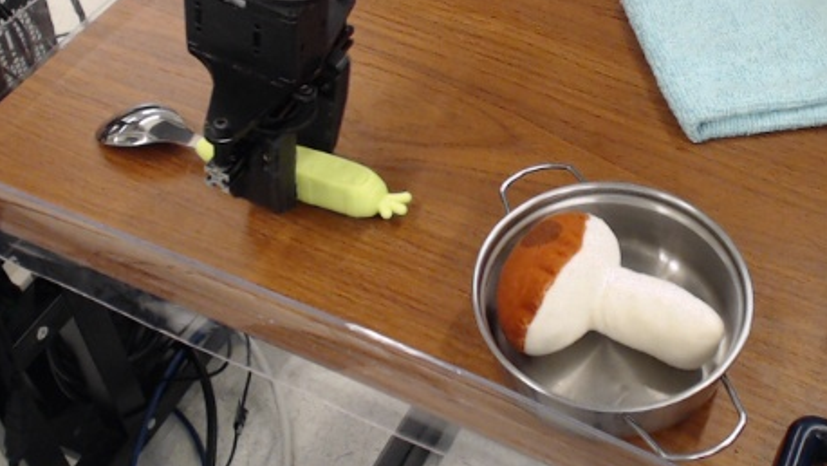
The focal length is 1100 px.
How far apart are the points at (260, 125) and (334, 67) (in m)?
0.05
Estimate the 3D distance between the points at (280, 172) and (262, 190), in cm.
2.2
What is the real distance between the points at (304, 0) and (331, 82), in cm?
7.6
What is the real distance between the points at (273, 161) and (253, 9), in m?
0.06
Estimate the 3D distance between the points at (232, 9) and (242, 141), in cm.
5.0
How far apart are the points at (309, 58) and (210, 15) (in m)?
0.04
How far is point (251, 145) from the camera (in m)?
0.41
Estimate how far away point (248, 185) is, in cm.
44.4
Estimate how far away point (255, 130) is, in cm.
40.8
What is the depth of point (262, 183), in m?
0.44
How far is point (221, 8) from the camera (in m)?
0.40
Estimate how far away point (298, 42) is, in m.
0.40
